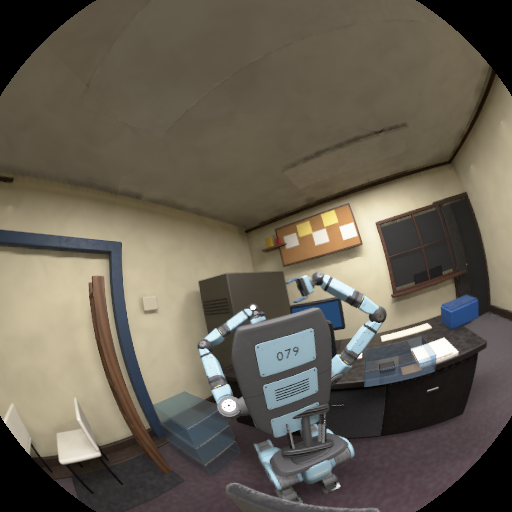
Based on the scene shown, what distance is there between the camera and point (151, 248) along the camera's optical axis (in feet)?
6.74

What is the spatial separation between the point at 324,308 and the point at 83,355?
2.54 m

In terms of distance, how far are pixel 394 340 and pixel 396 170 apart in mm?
2815

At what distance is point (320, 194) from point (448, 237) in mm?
2532

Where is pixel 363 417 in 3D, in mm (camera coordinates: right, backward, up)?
(837, -834, -1257)

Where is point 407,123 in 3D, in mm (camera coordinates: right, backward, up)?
(1825, -1215, 1596)

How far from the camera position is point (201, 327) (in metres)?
2.38

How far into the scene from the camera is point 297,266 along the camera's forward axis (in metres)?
3.41

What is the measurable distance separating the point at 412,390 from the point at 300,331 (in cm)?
114.5

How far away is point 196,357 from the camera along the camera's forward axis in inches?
83.84

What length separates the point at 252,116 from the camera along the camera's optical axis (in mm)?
1260

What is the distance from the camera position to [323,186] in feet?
9.01

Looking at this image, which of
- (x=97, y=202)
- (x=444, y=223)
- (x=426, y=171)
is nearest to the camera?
(x=97, y=202)

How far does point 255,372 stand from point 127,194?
2.38 meters

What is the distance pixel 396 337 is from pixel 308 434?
1.32m

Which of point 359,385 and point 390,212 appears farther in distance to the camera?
point 390,212

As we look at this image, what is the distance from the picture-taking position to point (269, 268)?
372.6 cm

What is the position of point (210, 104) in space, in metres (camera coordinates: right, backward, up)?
(-0.357, -1.048, 1.189)

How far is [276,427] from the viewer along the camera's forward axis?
57.2cm

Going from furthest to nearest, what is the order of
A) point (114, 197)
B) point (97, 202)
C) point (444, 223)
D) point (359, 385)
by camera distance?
point (444, 223) → point (114, 197) → point (97, 202) → point (359, 385)

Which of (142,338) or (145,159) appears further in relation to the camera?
(142,338)

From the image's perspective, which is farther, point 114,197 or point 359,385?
point 114,197

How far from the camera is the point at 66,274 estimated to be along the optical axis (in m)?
1.07
